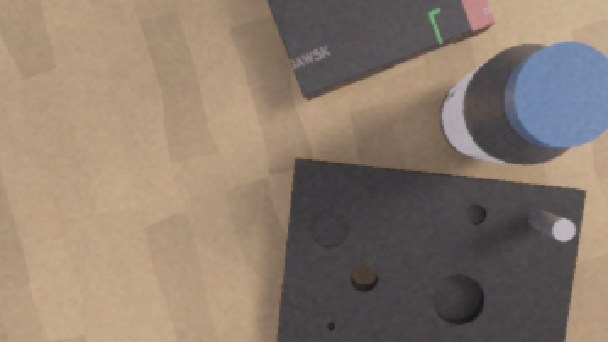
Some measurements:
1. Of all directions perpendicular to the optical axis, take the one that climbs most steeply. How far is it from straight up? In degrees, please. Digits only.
83
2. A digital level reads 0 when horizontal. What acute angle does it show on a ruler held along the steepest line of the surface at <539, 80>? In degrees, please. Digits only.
0
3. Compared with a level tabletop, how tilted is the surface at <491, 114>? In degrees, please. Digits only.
73
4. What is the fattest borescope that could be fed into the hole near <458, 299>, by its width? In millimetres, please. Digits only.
26
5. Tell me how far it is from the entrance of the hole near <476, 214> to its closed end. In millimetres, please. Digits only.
5
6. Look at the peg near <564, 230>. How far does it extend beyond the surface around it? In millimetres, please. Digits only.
39
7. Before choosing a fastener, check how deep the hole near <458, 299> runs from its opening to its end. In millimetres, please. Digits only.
10
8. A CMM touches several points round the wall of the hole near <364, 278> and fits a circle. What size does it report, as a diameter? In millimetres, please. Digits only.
14
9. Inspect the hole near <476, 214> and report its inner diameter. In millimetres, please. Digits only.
10
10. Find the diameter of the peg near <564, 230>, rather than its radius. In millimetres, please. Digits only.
9
